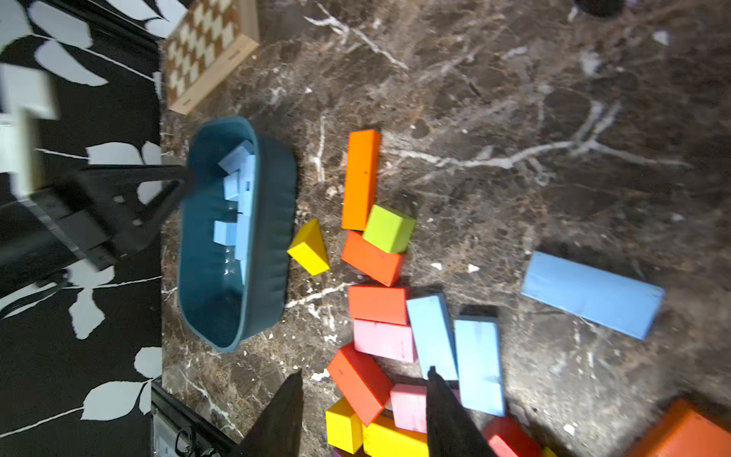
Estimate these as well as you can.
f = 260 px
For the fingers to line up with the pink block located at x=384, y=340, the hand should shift 1.9 centimetres to the right.
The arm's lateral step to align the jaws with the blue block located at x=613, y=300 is 14.3 centimetres to the right.
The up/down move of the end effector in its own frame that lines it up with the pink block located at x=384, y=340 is 9.3 centimetres down.
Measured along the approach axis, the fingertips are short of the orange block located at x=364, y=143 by 19.2 centimetres.
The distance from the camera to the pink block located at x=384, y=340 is 22.9 centimetres.
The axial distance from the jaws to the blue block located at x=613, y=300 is 5.4 centimetres.
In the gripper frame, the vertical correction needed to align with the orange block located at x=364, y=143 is 5.1 centimetres up.
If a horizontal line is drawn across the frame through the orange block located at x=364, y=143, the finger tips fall below it.
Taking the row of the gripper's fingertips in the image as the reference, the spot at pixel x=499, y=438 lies below it.
